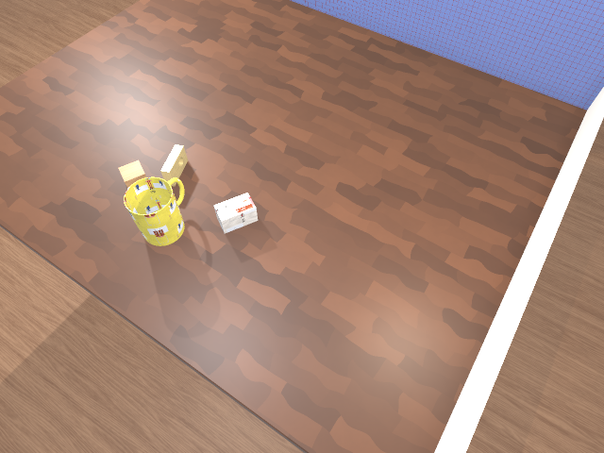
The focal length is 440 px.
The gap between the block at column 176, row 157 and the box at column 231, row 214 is 15cm.
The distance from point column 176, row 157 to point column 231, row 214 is 22cm.
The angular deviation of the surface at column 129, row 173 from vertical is 89°.
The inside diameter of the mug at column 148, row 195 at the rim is 9cm.
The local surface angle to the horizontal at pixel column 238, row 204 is 0°.
